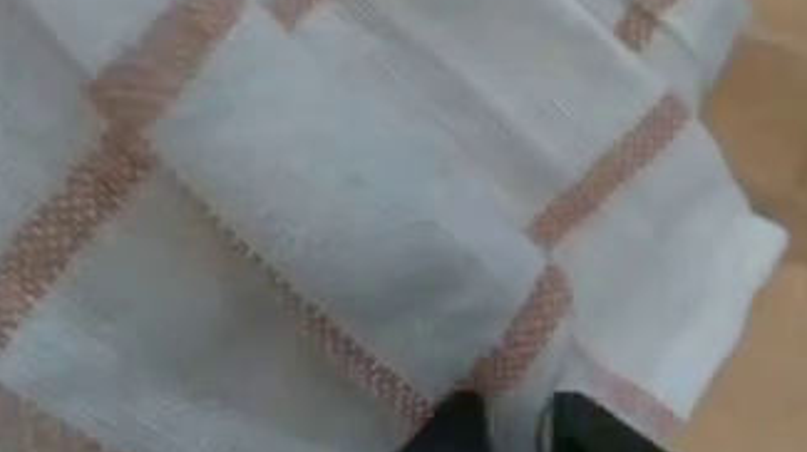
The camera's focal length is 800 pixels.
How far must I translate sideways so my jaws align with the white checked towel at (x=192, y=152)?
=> Left by 0.051 m
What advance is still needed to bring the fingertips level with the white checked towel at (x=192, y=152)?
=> Roughly 0.029 m
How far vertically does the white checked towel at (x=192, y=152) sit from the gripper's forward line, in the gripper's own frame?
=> Up by 0.031 m
